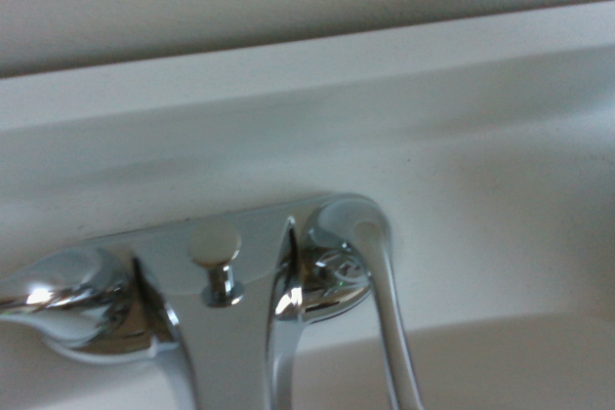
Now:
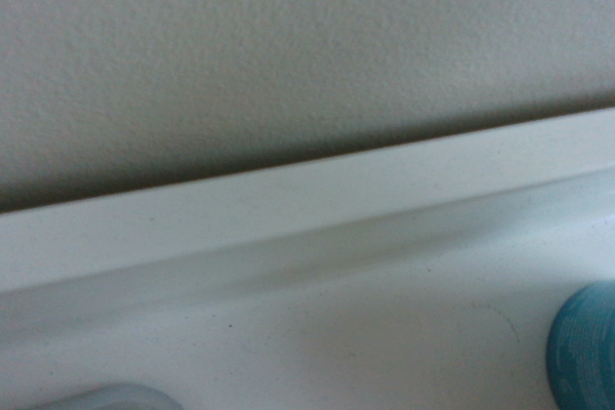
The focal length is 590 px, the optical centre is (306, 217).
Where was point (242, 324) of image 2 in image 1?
[417, 160]
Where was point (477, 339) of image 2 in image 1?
[594, 181]
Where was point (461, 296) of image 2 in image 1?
[581, 149]
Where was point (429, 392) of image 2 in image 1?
[555, 217]
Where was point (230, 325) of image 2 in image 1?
[408, 160]
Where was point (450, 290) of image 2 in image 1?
[573, 144]
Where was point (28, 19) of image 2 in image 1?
out of view
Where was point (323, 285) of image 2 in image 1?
[476, 136]
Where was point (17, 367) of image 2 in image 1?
[267, 177]
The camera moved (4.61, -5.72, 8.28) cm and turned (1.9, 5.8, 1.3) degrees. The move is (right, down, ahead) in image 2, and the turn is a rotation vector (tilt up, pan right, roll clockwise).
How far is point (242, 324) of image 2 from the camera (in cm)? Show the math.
In image 1: (417, 160)
Lens distortion: small
Without the rotation = (417, 160) rotated by (-1.9, -5.8, -1.3) degrees = (355, 179)
Parallax in y = 179 - 324 = -145 px
Pixels from centre = 179 - 217 = -38 px
Depth = (focal length * move down - pixels from centre * move ahead) / parallax = (590 * (-5.72) - (-38) * 8.28) / (-145) = (-3374.8 - (-314.64)) / (-145) = -3060.16 / (-145) = 21.1 cm
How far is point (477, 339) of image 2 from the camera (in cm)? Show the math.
In image 1: (594, 181)
Lens distortion: small
Without the rotation = (594, 181) rotated by (-1.9, -5.8, -1.3) degrees = (522, 196)
Parallax in y = 196 - 339 = -143 px
Pixels from centre = 196 - 217 = -21 px
Depth = (focal length * move down - pixels from centre * move ahead) / parallax = (590 * (-5.72) - (-21) * 8.28) / (-143) = (-3374.8 - (-173.88)) / (-143) = -3200.92 / (-143) = 22.4 cm
